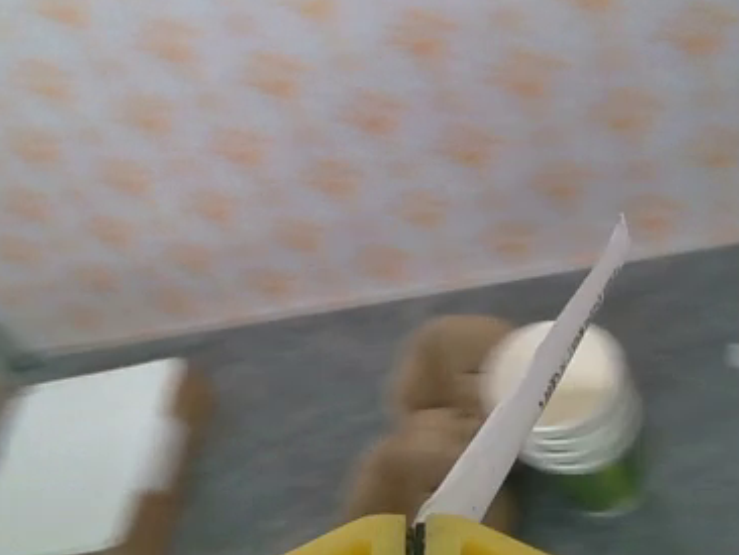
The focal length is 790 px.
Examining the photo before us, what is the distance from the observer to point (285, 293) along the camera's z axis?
0.931m

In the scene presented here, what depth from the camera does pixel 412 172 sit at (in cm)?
76.0

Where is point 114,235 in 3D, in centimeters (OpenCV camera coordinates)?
(-28.6, -4.8, 90.8)

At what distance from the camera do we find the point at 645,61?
0.629 m

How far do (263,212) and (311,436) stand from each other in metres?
0.237

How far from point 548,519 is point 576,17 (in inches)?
15.81

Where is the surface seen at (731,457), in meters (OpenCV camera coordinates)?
(0.281, 0.139, 0.595)

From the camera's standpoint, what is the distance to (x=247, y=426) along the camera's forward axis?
836 mm

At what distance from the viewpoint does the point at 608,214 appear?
29.75 inches

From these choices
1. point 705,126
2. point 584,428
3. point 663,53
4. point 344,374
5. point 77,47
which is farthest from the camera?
point 344,374

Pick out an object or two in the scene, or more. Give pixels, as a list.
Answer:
- white wrapped stick (546, 366)

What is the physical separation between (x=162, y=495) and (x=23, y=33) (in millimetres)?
450

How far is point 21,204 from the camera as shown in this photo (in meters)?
0.897

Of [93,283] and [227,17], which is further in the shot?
[93,283]

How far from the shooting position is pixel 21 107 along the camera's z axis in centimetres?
78.7

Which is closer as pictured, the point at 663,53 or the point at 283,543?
the point at 663,53

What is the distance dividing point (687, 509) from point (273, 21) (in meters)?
0.512

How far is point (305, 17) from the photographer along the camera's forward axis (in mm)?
655
